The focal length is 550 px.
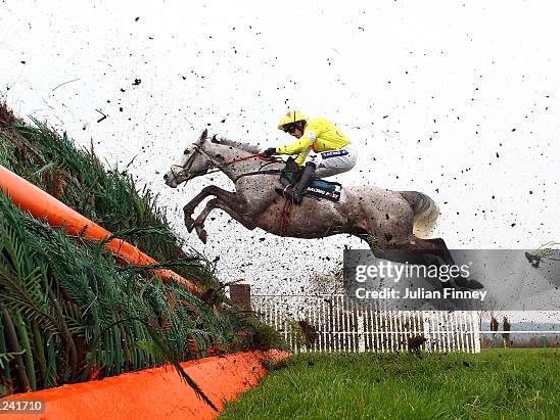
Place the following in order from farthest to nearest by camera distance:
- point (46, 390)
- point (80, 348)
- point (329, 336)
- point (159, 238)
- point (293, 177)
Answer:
point (329, 336) → point (293, 177) → point (159, 238) → point (80, 348) → point (46, 390)

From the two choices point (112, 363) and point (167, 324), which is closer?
point (112, 363)

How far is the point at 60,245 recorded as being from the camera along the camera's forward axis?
1703 millimetres

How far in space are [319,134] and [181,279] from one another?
5.90 meters

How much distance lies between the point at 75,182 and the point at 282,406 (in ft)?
7.82

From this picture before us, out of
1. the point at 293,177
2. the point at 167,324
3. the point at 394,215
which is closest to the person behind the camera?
the point at 167,324

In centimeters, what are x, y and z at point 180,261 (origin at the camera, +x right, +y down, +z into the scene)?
(-39, 20, 215)

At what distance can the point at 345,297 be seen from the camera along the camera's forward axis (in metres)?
15.1

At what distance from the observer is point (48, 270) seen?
5.37 feet

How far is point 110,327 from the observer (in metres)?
1.71

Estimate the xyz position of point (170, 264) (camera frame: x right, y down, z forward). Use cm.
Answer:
(-41, 20, 205)

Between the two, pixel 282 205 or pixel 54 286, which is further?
pixel 282 205

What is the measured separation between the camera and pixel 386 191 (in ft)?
36.7

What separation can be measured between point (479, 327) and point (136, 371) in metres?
15.4

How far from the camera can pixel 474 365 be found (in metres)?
5.21

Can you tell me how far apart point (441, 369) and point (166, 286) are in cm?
291

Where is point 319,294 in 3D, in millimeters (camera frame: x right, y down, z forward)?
(1059, 2278, 14651)

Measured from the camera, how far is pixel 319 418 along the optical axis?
213 centimetres

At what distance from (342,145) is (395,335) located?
7897 mm

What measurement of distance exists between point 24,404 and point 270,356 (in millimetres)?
4676

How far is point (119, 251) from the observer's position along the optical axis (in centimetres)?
241

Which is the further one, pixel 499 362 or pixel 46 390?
pixel 499 362

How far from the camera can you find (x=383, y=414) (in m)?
2.16
